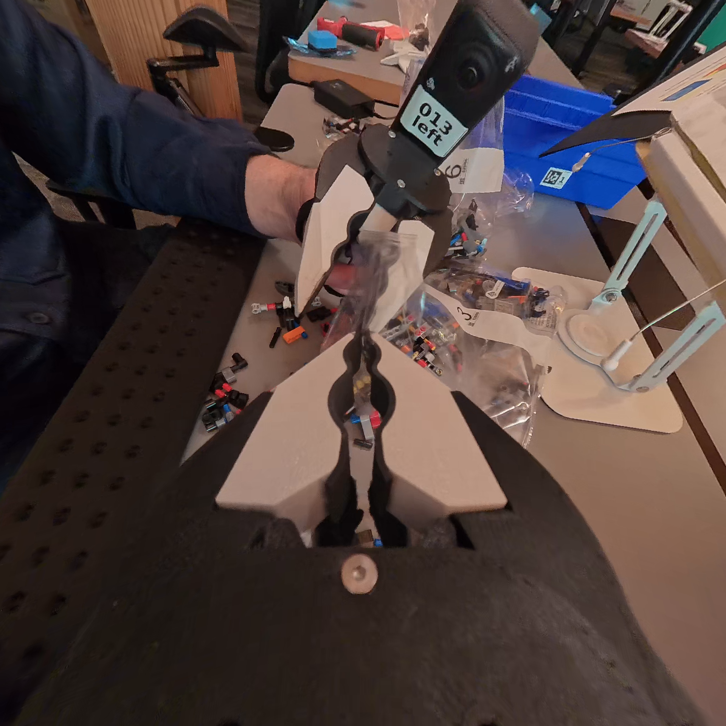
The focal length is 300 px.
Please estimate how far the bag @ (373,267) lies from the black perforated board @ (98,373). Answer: That's roughly 24.2 centimeters.
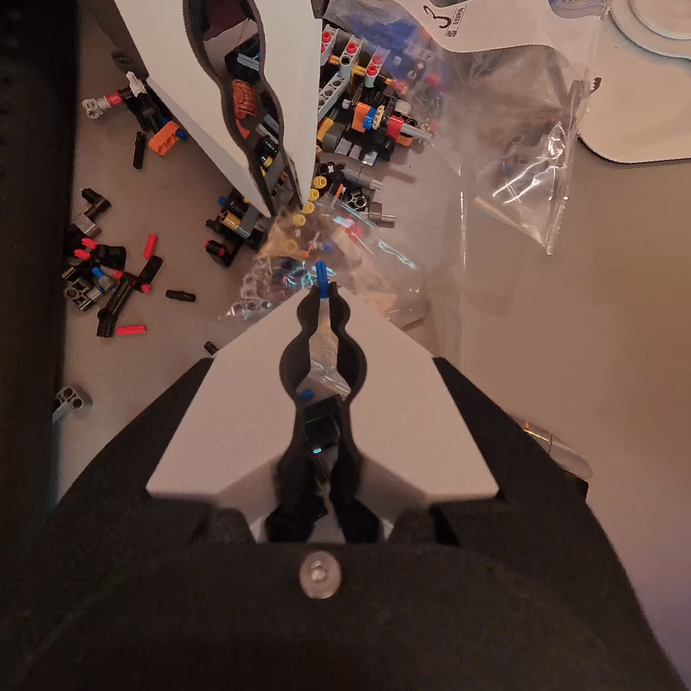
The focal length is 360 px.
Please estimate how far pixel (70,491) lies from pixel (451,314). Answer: That's roughly 19.4 centimeters.
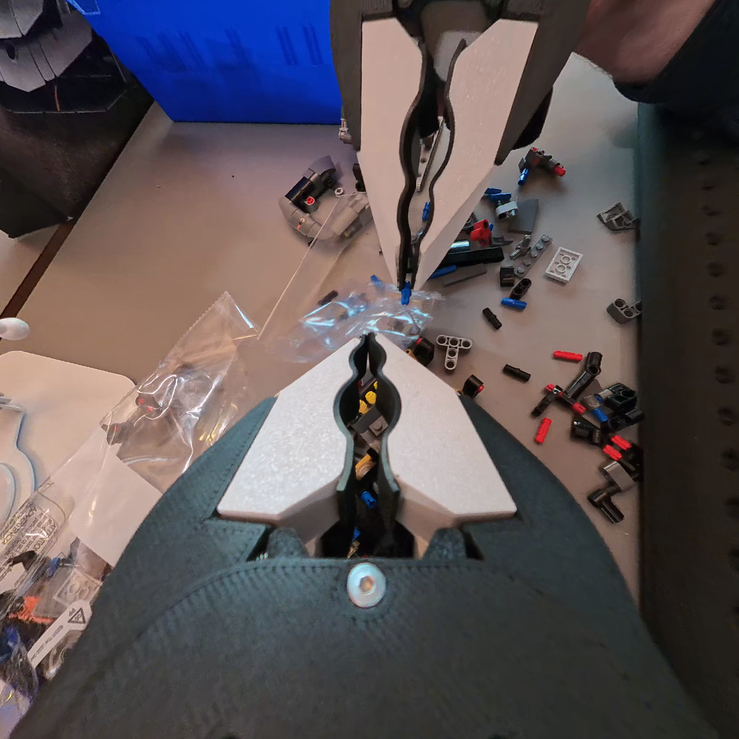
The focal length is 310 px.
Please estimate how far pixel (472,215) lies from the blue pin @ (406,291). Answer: That's roughly 12.5 centimeters.
